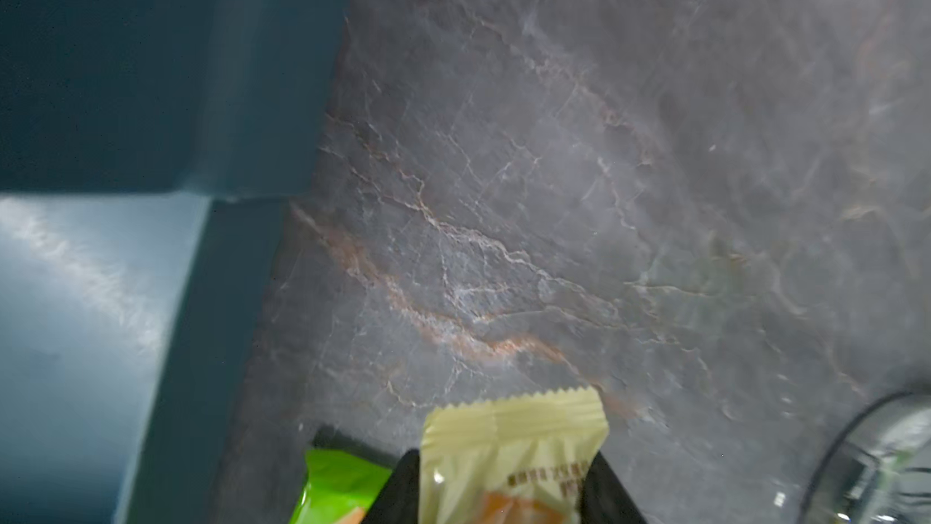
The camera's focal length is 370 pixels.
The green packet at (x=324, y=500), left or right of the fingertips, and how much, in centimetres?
left: 6.4
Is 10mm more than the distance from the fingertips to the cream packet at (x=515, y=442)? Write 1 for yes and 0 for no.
0
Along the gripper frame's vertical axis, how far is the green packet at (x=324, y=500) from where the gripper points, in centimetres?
down: 4.6
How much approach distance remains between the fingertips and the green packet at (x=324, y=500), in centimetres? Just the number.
2.0
